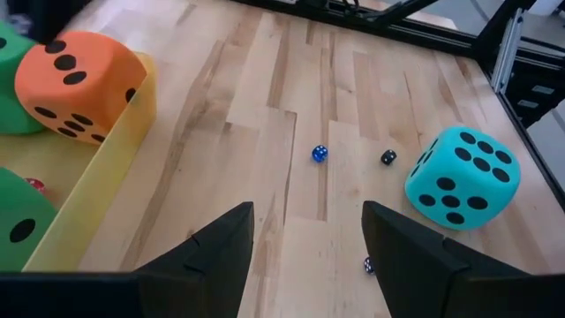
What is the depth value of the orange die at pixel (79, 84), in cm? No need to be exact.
23 cm
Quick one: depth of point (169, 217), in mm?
268 mm
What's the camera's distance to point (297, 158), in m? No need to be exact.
0.34 m
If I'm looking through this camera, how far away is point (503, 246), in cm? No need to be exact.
32 cm
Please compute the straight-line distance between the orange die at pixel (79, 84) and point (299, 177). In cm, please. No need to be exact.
22 cm
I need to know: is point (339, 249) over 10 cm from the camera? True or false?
true
